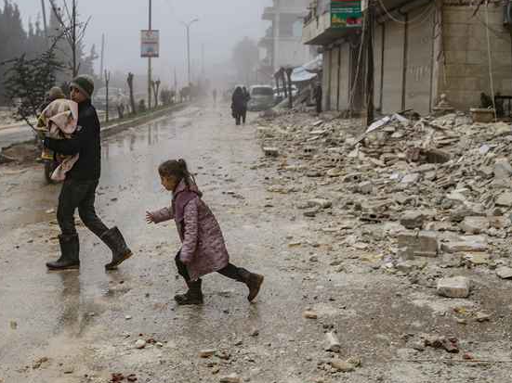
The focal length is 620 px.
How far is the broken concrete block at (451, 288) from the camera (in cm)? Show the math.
Opposite edges: (435, 287), (471, 287)
Physical span ≈ 27.2 cm
Span in pixels = 471 - 435 = 36 px
Distance = focal length × physical span / span in pixels = 620 × 27.2 / 36 = 468.4 cm
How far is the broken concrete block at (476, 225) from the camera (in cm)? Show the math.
Opposite edges: (459, 224), (489, 224)
Physical span ≈ 32.0 cm
Span in pixels = 489 - 459 = 30 px
Distance = focal length × physical span / span in pixels = 620 × 32.0 / 30 = 661.3 cm
